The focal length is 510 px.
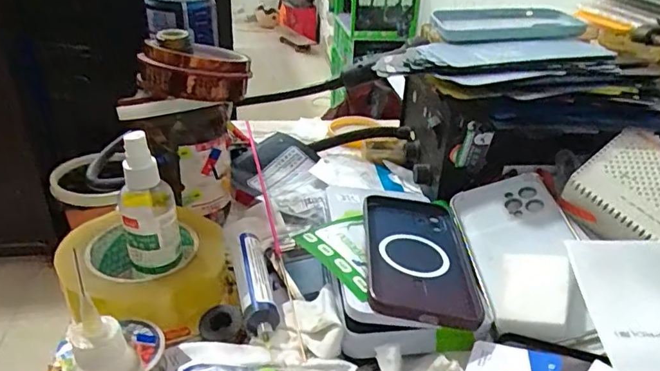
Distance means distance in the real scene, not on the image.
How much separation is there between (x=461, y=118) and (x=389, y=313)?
20.2 cm

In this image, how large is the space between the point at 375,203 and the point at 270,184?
139 millimetres

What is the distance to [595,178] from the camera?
398 millimetres

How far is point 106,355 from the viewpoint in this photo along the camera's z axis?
25.5 cm

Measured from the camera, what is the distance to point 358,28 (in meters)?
1.896

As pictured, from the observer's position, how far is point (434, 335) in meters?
0.332

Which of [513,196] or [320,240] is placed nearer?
[320,240]

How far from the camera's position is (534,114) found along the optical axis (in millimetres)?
418

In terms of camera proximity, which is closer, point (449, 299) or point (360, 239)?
point (449, 299)

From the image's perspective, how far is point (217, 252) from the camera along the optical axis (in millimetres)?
418

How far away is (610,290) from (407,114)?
0.349 m

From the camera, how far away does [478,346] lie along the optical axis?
32.5cm

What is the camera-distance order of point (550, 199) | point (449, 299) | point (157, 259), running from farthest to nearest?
point (550, 199)
point (157, 259)
point (449, 299)

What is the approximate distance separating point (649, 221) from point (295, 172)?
337 millimetres

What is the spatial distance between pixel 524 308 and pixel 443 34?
0.990 ft

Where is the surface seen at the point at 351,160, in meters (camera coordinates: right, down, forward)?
(0.026, -0.029, 0.596)

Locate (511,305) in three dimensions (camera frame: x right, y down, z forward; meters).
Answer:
(0.124, 0.082, 0.343)

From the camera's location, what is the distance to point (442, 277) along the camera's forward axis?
369 mm

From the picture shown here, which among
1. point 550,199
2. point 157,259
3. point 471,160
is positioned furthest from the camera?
point 471,160

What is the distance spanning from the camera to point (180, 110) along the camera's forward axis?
0.415m

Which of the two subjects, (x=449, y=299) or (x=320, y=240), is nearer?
(x=449, y=299)

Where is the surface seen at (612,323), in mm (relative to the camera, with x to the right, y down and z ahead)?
(175, 86, 309)

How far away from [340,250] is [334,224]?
3.9 centimetres
